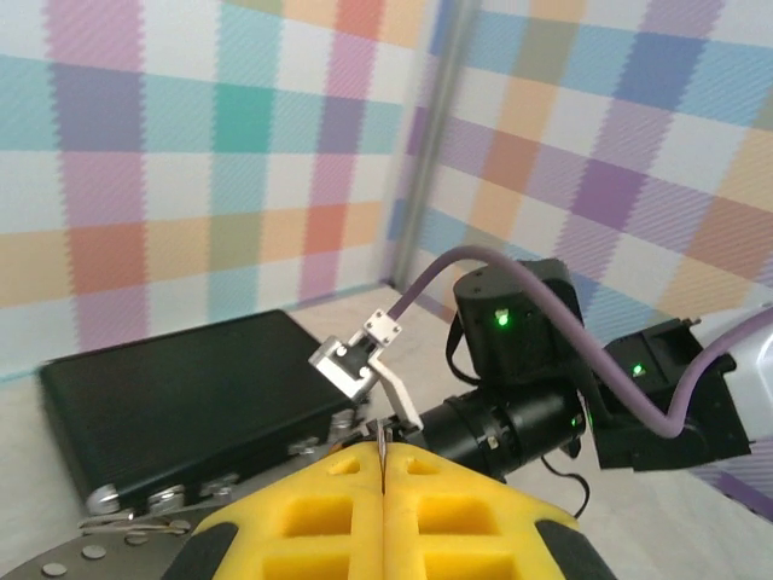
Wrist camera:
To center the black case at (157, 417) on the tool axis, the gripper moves 21 centimeters left and 23 centimeters down.
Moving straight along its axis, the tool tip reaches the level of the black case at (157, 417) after 28 centimeters.
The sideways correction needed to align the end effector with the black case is 21 centimeters left.
